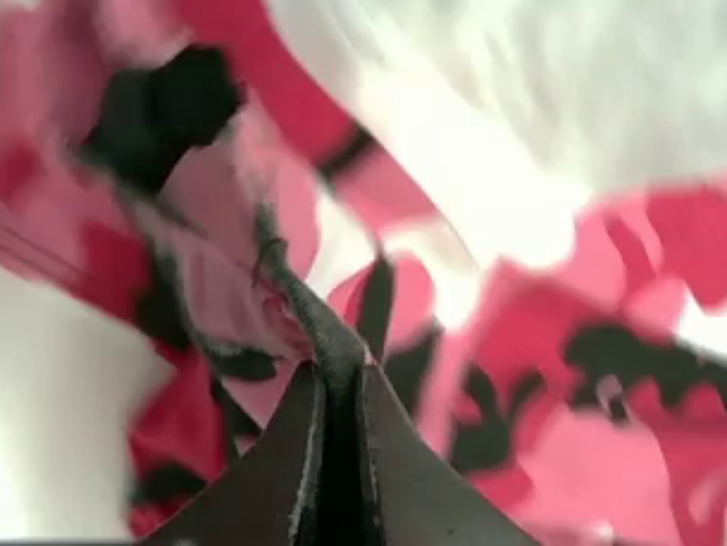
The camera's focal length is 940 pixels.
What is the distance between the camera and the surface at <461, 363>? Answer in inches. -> About 15.4 inches.
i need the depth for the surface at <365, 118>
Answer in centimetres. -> 18.8 centimetres.
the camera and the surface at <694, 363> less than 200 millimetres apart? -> No
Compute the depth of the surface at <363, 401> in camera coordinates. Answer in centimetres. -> About 13.0 centimetres from the camera.
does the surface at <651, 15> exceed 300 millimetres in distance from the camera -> No
